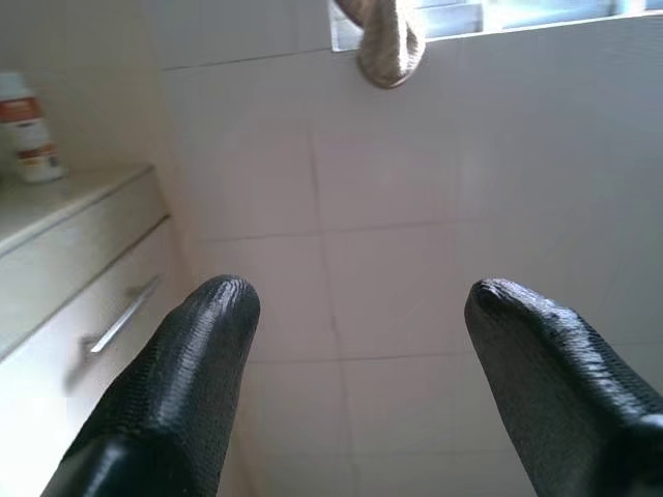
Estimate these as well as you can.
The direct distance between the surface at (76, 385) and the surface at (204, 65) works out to 415 mm.
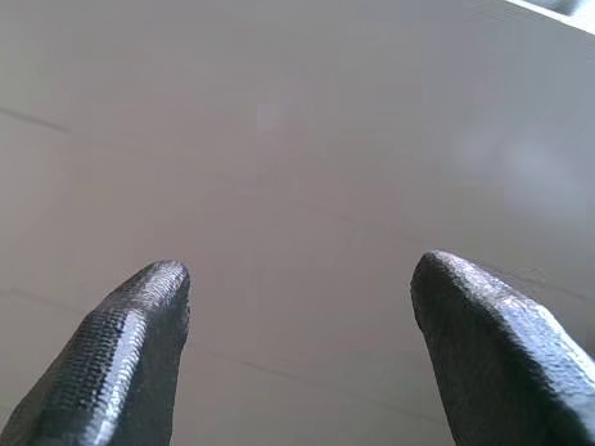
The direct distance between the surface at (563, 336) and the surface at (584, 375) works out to 8 mm.
